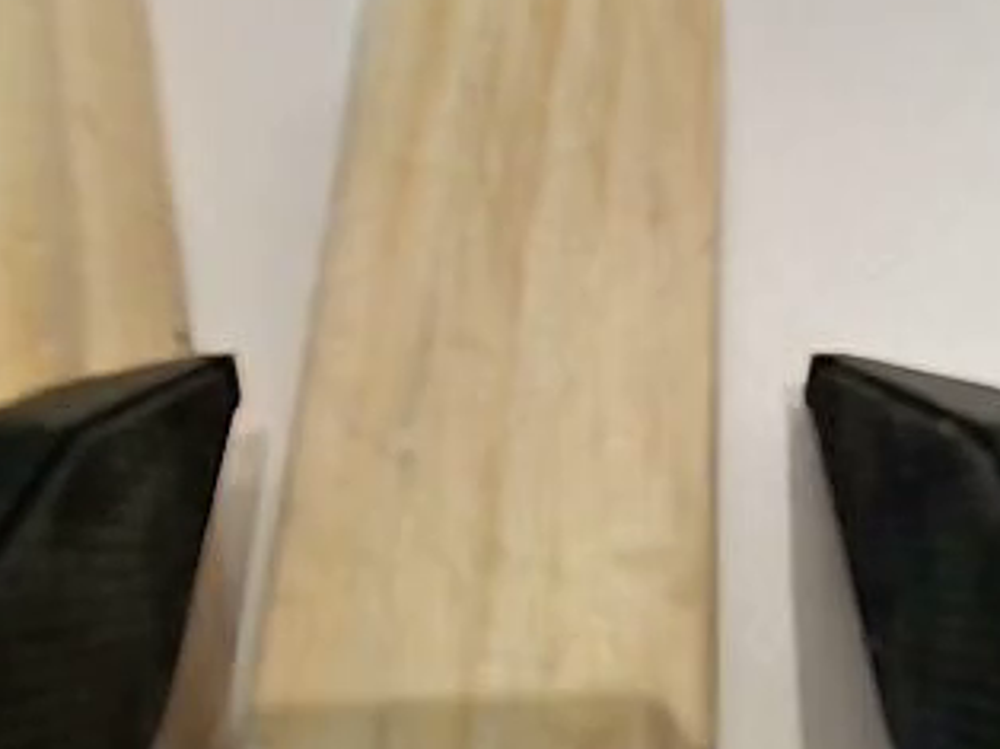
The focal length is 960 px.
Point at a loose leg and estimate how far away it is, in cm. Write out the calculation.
Location: (498, 339)
Endpoints: (281, 501), (714, 504)
Span in the image = sqrt((714 - 281)^2 + (504 - 501)^2) = 433 px
Real span ≈ 4.1 cm
Depth = focal length * real span / span in the image = 960 * 4.1 / 433 = 9.1 cm
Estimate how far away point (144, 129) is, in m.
0.119
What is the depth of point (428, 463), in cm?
9.2
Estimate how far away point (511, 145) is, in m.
0.105
